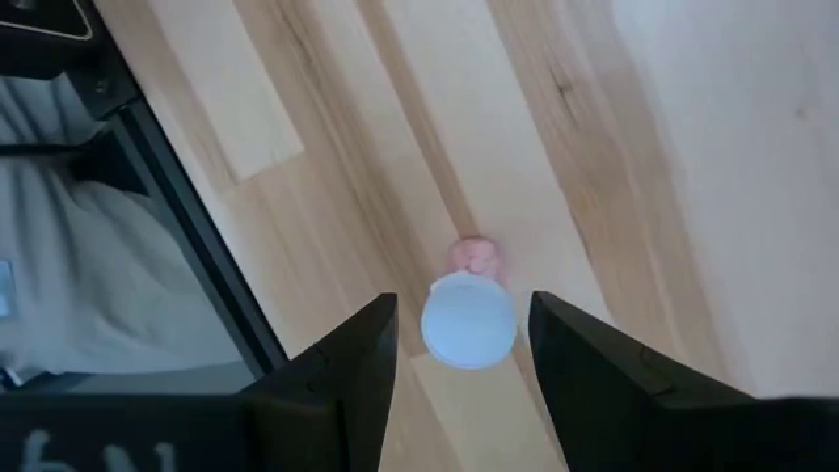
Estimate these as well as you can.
Estimate the camera's range to the pink medicine bottle near 468,323. Reply in plain English.
Depth: 4 inches.
